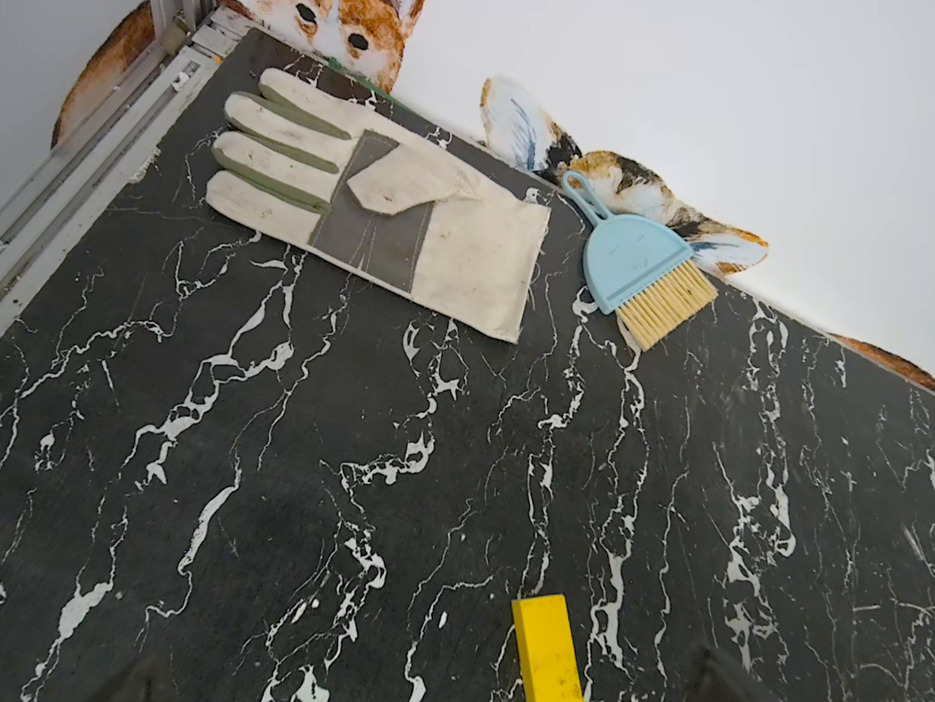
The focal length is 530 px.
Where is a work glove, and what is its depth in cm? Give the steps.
Position in the image: (331, 178)
Edges: (228, 131), (532, 269)
Apparent size = √((532 − 228)² + (269 − 131)²) = 334 px
True size ≈ 24.3 cm
Depth = focal length × true size ÷ apparent size = 530 × 24.3 ÷ 334 = 38.6 cm
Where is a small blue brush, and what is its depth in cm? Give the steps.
Position in the image: (646, 280)
Edges: (565, 172), (680, 323)
Apparent size = √((680 − 565)² + (323 − 172)²) = 190 px
True size ≈ 16.0 cm
Depth = focal length × true size ÷ apparent size = 530 × 16.0 ÷ 190 = 44.6 cm
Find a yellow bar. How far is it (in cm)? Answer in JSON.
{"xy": [546, 648], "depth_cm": 30.3}
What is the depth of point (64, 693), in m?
0.25
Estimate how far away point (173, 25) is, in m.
0.46
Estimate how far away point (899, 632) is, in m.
0.40
